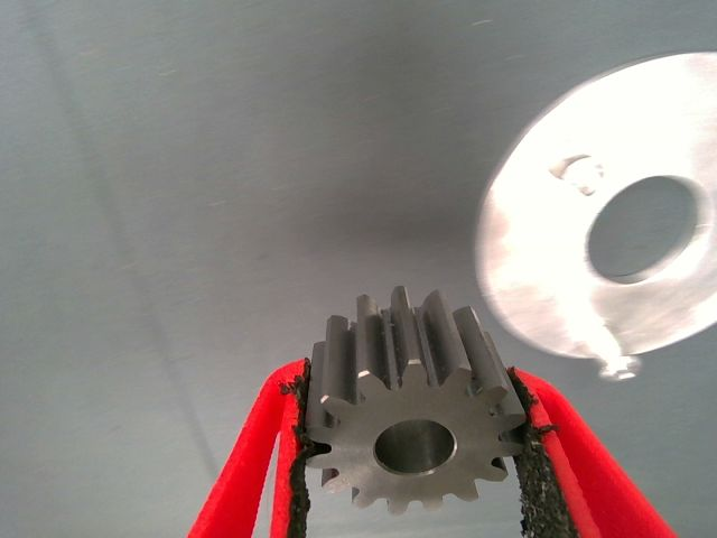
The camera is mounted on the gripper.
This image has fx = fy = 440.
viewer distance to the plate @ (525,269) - 7.6 in.
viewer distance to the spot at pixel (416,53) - 6.0 in.
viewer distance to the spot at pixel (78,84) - 6.0 in.
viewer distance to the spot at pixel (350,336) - 3.5 in.
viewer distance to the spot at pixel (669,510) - 11.5 in.
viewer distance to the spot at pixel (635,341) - 8.4 in.
